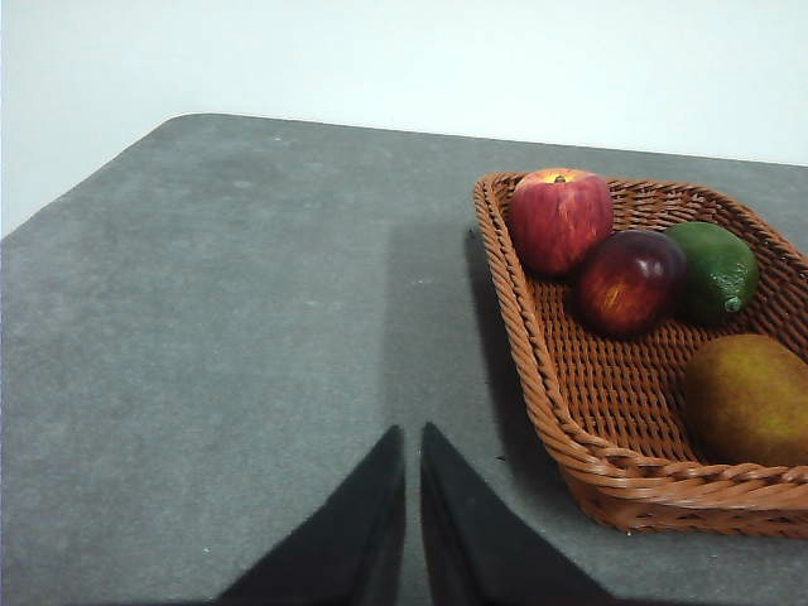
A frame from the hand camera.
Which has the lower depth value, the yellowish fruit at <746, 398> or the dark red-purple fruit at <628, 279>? It's the yellowish fruit.
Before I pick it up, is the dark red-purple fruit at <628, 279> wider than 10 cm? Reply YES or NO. NO.
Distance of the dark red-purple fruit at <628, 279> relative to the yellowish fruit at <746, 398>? 3.6 in
